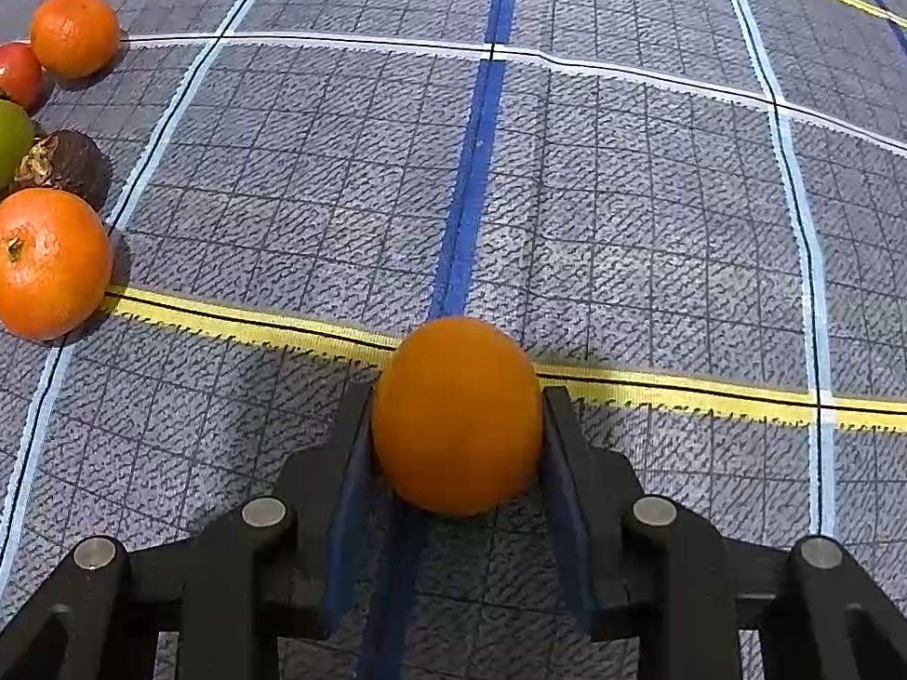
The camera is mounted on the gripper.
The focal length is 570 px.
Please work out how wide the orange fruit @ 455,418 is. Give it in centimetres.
roughly 3.2 cm

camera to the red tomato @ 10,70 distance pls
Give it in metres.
That's 0.161 m.

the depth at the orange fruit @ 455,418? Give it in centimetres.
Looks like 9.8 cm.

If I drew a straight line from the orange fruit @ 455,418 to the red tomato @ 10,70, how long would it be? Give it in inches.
It comes to 8.1 in.

